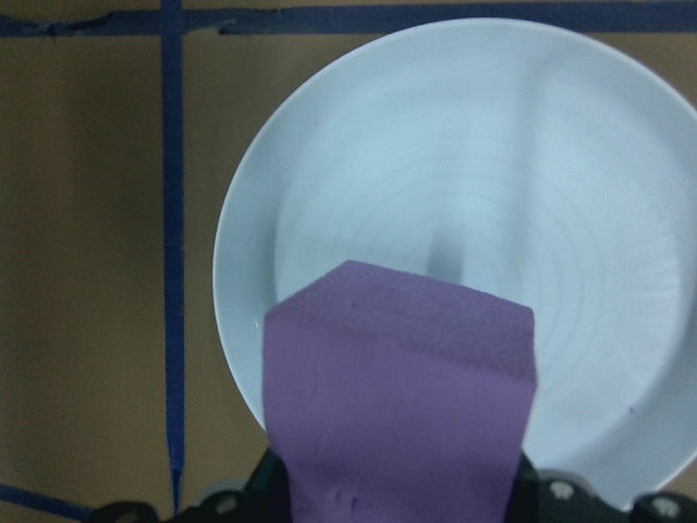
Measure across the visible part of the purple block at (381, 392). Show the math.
True size ≈ 6.2 cm
Edge pixels: (264, 392), (533, 392)
Size in pixels = 533 - 264 = 269 px
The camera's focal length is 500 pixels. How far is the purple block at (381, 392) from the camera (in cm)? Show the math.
Depth = focal length × true size / size in pixels = 500 × 6.2 / 269 = 11.5 cm
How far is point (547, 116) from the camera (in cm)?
17.2
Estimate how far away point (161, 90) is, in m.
0.21
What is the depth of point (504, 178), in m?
0.18
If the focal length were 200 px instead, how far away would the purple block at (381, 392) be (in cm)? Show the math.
Depth = focal length × true size / size in pixels = 200 × 6.2 / 269 = 4.6 cm
